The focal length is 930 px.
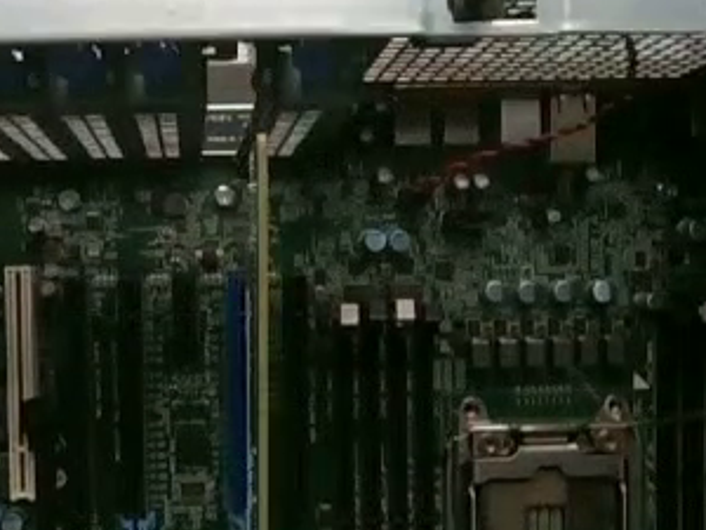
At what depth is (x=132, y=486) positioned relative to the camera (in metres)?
0.339

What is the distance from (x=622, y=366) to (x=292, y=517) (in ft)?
0.460

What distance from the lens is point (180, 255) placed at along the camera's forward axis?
348mm

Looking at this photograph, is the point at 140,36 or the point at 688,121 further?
the point at 688,121

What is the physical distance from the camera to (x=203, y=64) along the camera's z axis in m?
0.241

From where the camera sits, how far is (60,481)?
336 millimetres

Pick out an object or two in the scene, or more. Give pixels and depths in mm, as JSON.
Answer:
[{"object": "motherboard", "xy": [149, 420], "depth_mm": 344}]

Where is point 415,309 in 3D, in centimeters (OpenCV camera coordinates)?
(2.2, 1.7, 34.6)

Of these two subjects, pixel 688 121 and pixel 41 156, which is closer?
pixel 41 156

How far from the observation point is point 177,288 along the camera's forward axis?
13.65 inches

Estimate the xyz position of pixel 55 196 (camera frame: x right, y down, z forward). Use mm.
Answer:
(-113, -26, 341)

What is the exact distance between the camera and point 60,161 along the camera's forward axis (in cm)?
34.1

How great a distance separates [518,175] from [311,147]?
8.5 centimetres

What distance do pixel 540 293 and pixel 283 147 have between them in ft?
0.382

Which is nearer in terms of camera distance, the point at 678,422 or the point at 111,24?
the point at 111,24

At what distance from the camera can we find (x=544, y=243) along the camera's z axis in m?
0.373

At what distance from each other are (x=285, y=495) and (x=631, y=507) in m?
0.135

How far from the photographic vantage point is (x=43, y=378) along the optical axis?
334 millimetres
